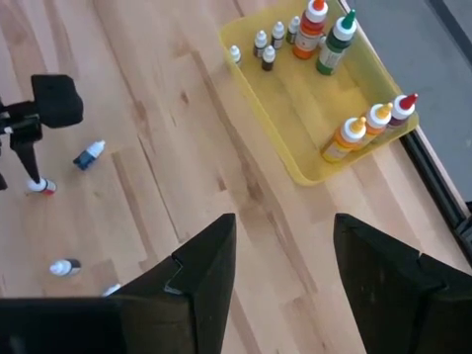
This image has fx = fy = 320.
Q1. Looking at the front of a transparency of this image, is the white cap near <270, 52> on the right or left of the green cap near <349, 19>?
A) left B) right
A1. A) left

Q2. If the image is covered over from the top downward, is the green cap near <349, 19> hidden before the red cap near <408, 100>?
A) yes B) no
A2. A) yes

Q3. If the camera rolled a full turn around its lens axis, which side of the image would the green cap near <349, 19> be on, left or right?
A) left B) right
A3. B) right

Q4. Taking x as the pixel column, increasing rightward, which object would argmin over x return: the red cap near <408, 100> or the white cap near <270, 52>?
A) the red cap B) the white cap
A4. B) the white cap

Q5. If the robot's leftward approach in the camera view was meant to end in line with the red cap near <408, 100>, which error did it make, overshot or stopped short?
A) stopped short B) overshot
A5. B) overshot

